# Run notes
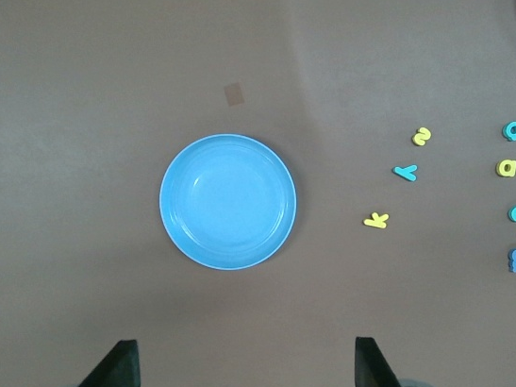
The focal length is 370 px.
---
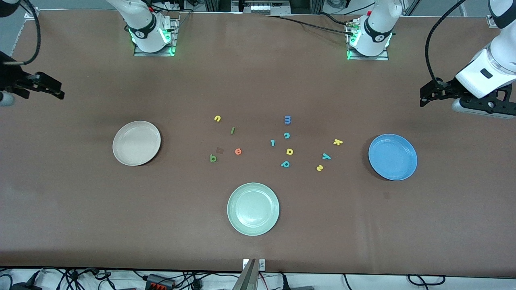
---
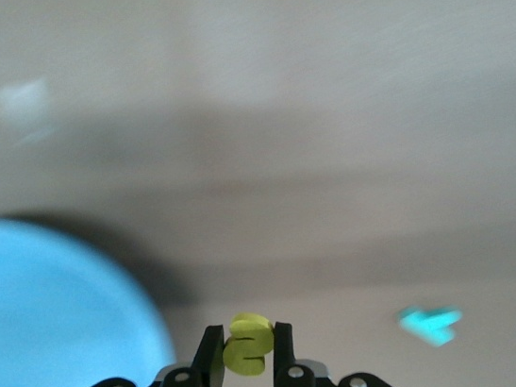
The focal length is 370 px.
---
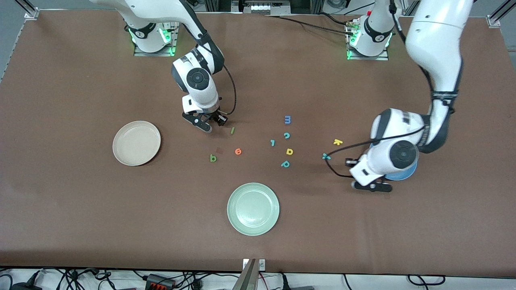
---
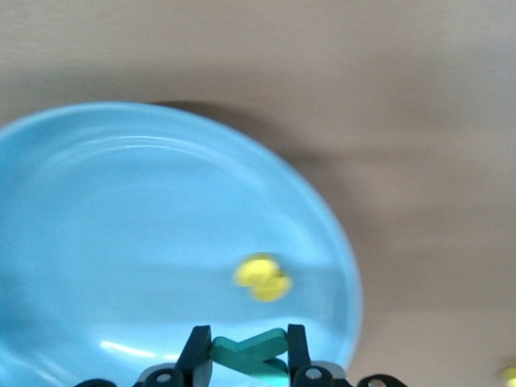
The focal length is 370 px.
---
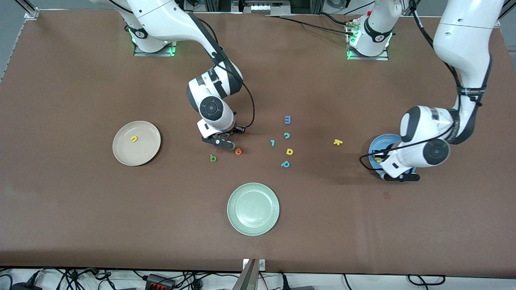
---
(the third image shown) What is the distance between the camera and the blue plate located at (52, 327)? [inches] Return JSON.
{"answer_in": 9.7}
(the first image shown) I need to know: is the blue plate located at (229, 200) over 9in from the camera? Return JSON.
{"answer": true}
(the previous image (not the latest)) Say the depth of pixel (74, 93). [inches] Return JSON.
{"answer_in": 6.5}
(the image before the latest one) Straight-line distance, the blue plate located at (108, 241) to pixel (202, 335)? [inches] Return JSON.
{"answer_in": 2.8}
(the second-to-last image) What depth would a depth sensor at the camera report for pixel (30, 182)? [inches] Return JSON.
{"answer_in": 6.6}
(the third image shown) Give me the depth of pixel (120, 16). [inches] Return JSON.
{"answer_in": 7.8}
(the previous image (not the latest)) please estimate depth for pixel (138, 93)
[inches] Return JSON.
{"answer_in": 6.4}
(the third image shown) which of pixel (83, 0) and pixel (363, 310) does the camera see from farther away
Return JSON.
{"answer": "pixel (363, 310)"}
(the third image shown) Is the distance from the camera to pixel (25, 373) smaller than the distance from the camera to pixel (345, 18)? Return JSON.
{"answer": false}
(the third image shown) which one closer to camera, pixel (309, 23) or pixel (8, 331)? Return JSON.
{"answer": "pixel (309, 23)"}
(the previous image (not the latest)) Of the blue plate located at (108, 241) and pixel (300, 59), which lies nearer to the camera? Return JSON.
{"answer": "pixel (300, 59)"}
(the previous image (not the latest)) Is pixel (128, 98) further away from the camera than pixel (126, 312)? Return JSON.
{"answer": false}
